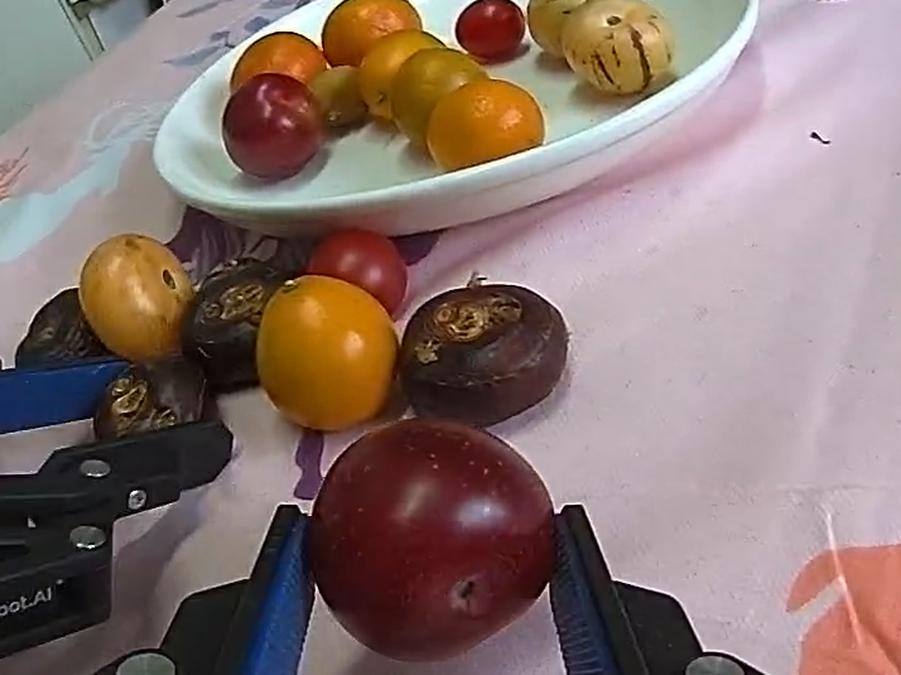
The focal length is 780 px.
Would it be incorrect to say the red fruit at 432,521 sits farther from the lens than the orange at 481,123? yes
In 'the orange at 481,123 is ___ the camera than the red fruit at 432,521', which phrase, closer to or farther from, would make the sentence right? farther from
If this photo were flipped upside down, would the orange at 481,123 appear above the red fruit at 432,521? no
